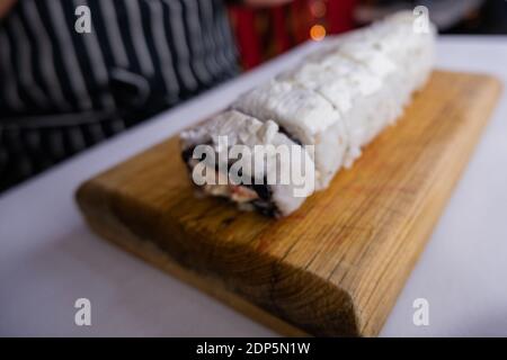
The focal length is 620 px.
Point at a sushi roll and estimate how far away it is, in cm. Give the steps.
Pixel: (317, 111)
Opposite edges: (204, 190), (434, 33)
Apparent span = sqrt((434 - 204)^2 + (190 - 33)^2) = 278 px
Real span: about 11.0 cm
Distance = focal length * real span / apparent span = 620 * 11.0 / 278 = 24.5 cm
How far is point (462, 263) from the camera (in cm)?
22.3
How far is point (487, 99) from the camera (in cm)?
30.2
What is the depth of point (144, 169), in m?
0.27
